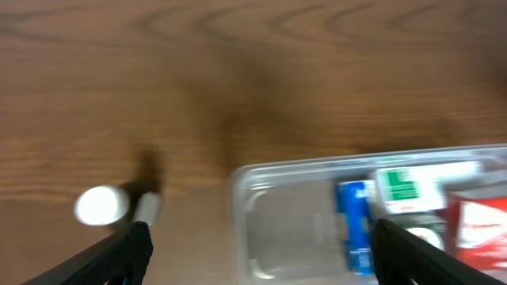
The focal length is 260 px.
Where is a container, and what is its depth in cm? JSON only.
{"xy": [287, 245], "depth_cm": 30.7}
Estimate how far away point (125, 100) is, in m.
0.343
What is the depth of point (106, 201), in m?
0.201
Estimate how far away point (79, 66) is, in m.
0.352
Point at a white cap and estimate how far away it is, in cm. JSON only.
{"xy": [103, 204], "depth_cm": 20.0}
